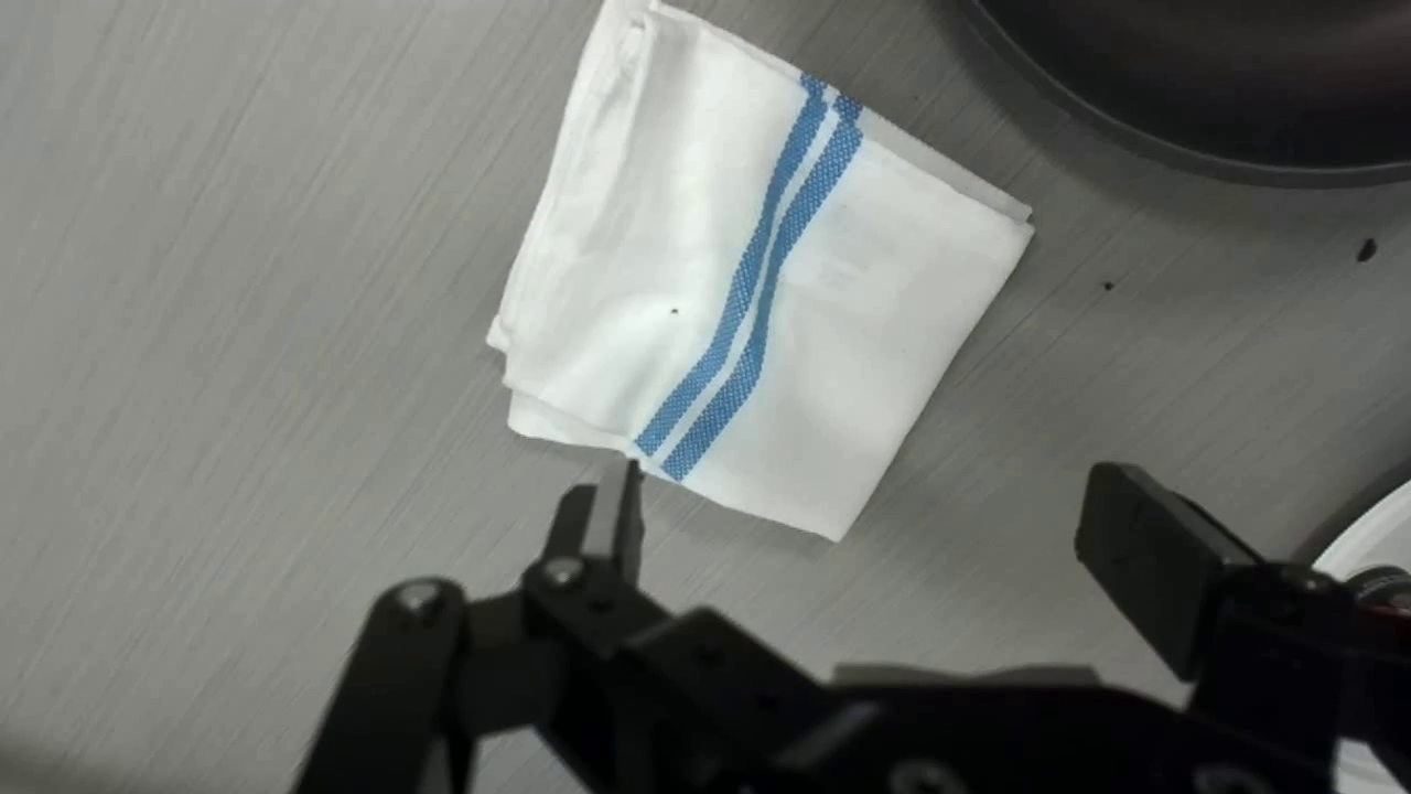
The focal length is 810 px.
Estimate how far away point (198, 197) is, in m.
0.284
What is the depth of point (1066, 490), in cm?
34.8
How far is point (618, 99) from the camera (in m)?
0.257
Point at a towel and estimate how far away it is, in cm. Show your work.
Position in the image: (766, 260)
Endpoints: (543, 193), (934, 388)
Size in the image = sqrt((934 - 543)^2 + (388 - 193)^2) = 437 px
Real size ≈ 16.0 cm
Distance = focal length * real size / size in the image = 810 * 16.0 / 437 = 29.7 cm
